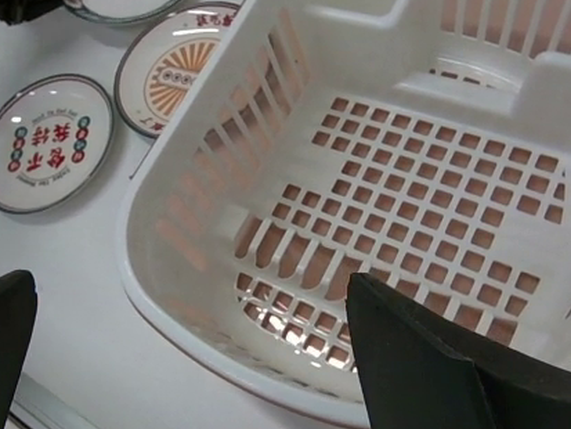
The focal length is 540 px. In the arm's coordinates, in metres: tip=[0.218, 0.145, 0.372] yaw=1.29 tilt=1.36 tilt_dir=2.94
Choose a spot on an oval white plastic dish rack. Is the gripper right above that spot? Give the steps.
Oval white plastic dish rack: at (411, 114)
Where the gripper would land: (312, 390)
Offset right in the picture ≈ 0.092 m
Offset up in the picture ≈ 0.277 m
Picture right, in the arm's axes = (cos(yaw), sin(yaw)) = (cos(1.29), sin(1.29)) = (0.277, 0.961)
Picture up, in the arm's axes = (-sin(yaw), cos(yaw)) = (-0.961, 0.277)
Move = offset right × picture right + offset up × picture up = 0.092 × (0.277, 0.961) + 0.277 × (-0.961, 0.277) = (-0.241, 0.165) m
Goal = tip + move = (0.218, 0.145) + (-0.241, 0.165) = (-0.023, 0.310) m
Length of the move = √((-0.241)² + 0.165²) = 0.292 m
Lined up (within 0.02 m)? 0.292 ≥ 0.02, so no
